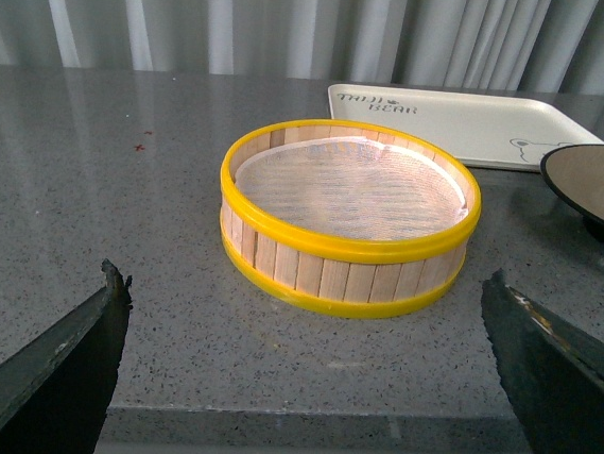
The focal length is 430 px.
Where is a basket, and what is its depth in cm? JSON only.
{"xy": [350, 247], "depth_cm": 27.3}
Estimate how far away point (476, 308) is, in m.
0.320
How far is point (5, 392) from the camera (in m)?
0.064
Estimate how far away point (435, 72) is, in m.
0.769
